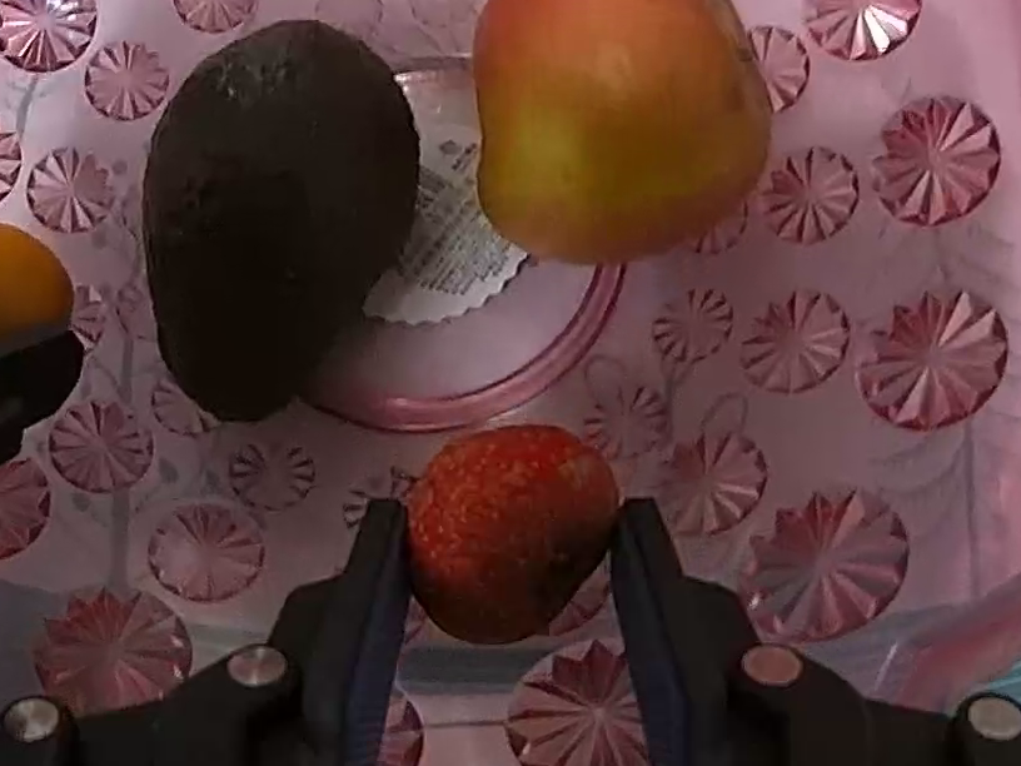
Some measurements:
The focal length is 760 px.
1. If the robot must push one through a tight opening, which is the safer choice, the small red apple at (614, 66) or the bumpy red strawberry-like fruit at (517, 507)?
the bumpy red strawberry-like fruit
2. Which would be less likely to stick out past the edges of a small coaster if placed on it, the bumpy red strawberry-like fruit at (517, 507) or the small red apple at (614, 66)?
the bumpy red strawberry-like fruit
3. Imagine showing someone this image flipped left-to-right; which object would they see farther left, the dark avocado at (280, 168) or the small red apple at (614, 66)?
the small red apple
4. Which side of the bumpy red strawberry-like fruit at (517, 507), left or right in the camera view, faces away from the dark avocado at (280, 168)?
right
